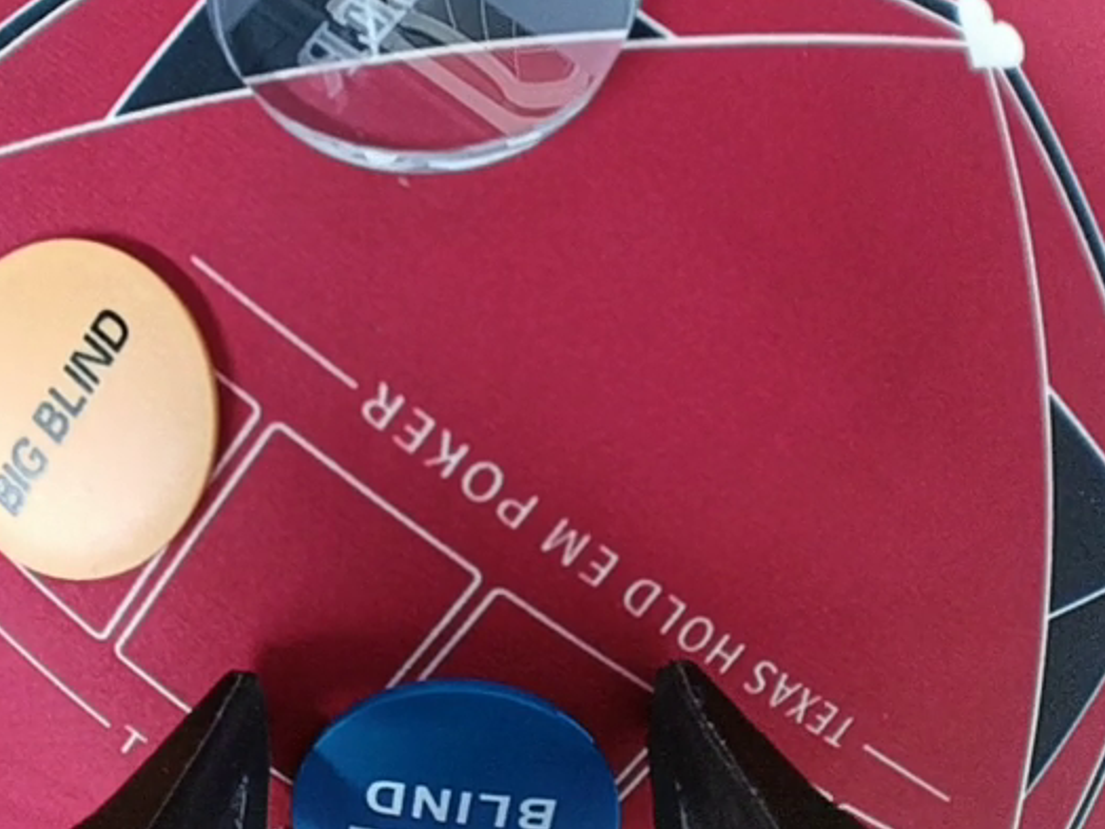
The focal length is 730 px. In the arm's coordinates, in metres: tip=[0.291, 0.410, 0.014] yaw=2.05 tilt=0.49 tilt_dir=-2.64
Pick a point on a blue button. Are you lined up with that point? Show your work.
Blue button: pixel (439, 764)
Where the gripper would land: (461, 707)
Offset right in the image ~ -0.002 m
Offset up in the image ~ -0.007 m
Image right, in the arm's axes = (cos(yaw), sin(yaw)) = (cos(2.05), sin(2.05)) = (-0.461, 0.887)
Image up, in the arm's axes = (-sin(yaw), cos(yaw)) = (-0.887, -0.461)
Move = offset right * image right + offset up * image up = -0.002 * (-0.461, 0.887) + (-0.007) * (-0.887, -0.461) = (0.007, 0.001) m
New position = tip + move = (0.291, 0.410) + (0.007, 0.001) = (0.298, 0.411) m
Length of the move = sqrt(0.007**2 + 0.001**2) = 0.007 m
Lined up (within 0.02 m)? 0.007 < 0.02, so yes
